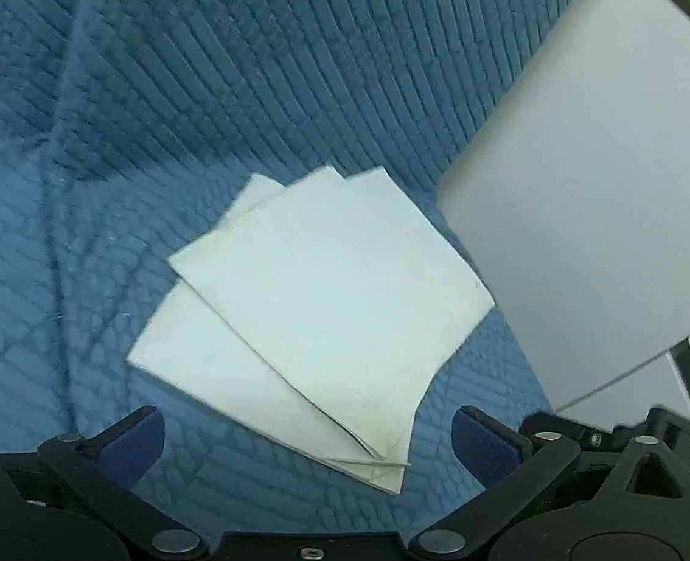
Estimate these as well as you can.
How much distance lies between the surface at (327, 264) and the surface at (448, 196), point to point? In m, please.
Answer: Estimated: 0.287 m.
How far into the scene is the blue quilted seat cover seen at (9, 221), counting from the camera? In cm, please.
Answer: Roughly 21.2 cm.
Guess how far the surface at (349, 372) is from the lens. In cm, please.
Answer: The depth is 27.4 cm.
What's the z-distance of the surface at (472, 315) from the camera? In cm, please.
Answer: About 37.0 cm.
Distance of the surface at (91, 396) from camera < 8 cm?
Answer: no
